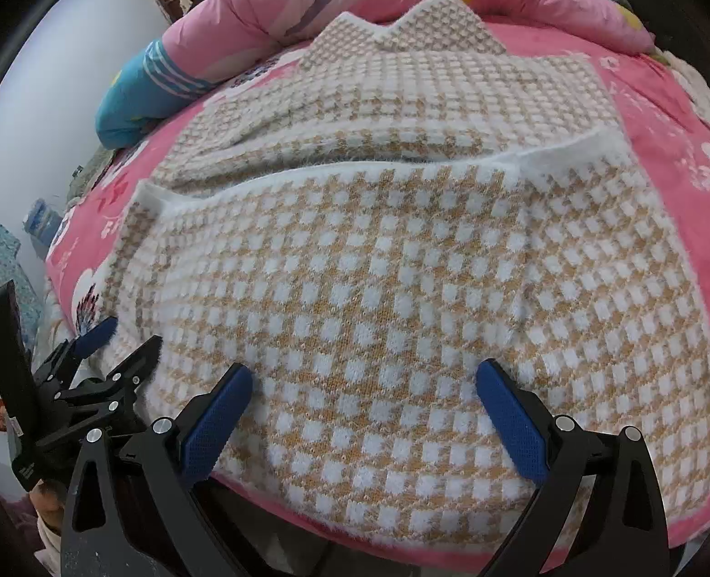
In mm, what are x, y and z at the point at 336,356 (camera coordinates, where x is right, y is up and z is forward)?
(-7, -25, 100)

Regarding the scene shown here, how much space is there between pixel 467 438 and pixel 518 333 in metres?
0.04

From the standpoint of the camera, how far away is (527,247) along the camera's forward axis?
0.10m

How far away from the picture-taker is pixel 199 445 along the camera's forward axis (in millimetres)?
63

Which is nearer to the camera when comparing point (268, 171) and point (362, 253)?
point (362, 253)

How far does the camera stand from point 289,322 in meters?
0.11

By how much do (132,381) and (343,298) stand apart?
13.7 centimetres

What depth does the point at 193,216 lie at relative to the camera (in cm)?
17.0

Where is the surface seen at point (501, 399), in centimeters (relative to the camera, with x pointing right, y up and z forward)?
(4.7, -3.6, 7.7)

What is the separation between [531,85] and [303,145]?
16.6cm

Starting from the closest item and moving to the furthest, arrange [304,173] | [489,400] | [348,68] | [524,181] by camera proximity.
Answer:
[489,400], [524,181], [304,173], [348,68]

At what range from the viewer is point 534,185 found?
10.4cm

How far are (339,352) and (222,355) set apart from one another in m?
0.06

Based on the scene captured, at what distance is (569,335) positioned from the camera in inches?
3.36

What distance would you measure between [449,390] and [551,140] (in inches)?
5.46

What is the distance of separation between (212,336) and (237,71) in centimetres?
72.2

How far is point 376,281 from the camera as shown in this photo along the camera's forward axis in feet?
0.35

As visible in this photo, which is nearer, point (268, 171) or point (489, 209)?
point (489, 209)

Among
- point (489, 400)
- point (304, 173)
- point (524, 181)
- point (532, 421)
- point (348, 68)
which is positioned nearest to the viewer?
point (532, 421)

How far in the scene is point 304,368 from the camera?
0.332ft

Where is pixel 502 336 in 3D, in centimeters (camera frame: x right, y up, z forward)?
(5.5, -1.8, 9.3)

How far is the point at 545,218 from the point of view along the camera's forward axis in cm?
10.0

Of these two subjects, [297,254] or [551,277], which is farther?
[297,254]
